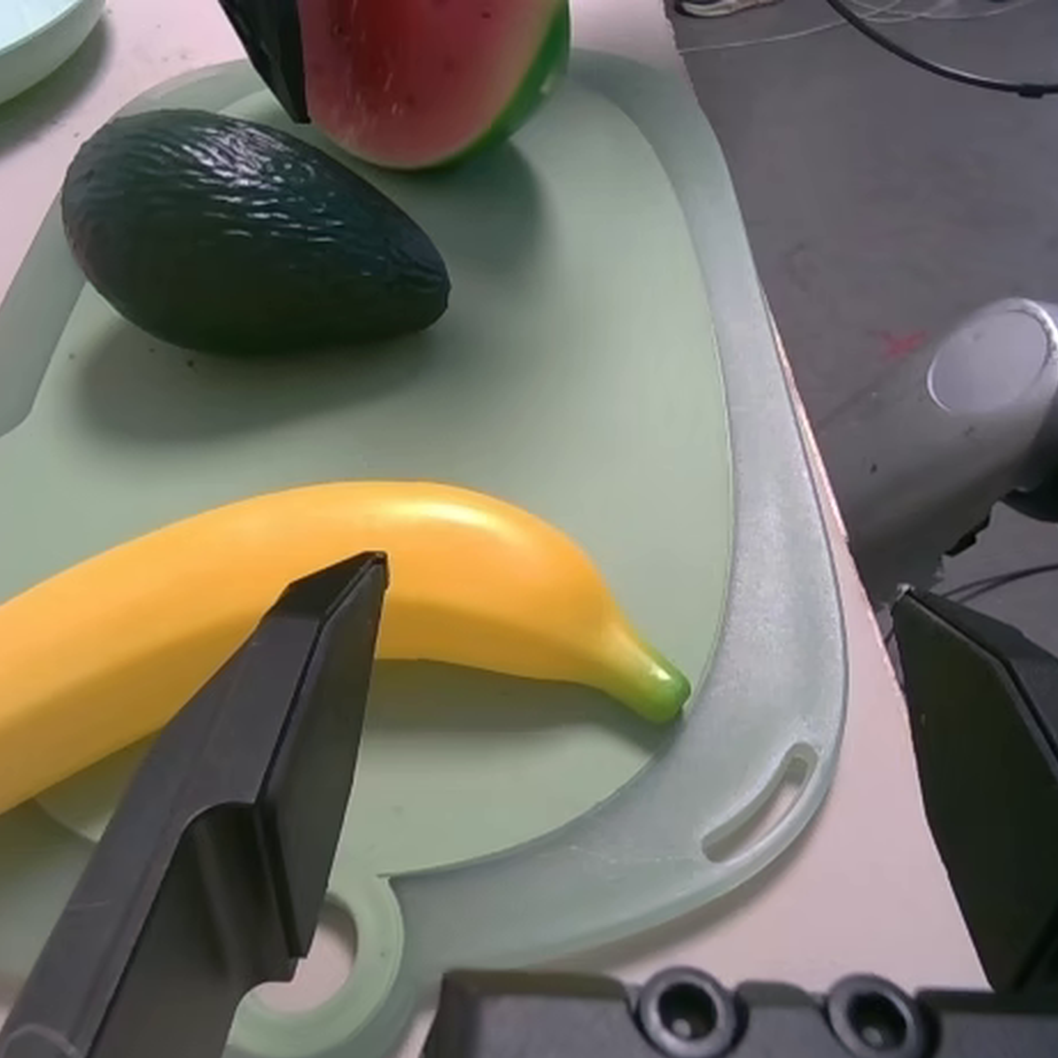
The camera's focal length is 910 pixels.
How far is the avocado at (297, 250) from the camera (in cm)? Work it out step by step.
True size ≈ 9.8 cm
Opposite edges: (59, 200), (450, 283)
Size in the image = √((450 - 59)² + (283 - 200)²) = 400 px
Distance = focal length · true size / size in the image = 910 · 9.8 / 400 = 22.3 cm
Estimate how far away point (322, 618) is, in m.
0.102
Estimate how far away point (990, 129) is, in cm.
165.0
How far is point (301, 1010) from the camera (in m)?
0.156
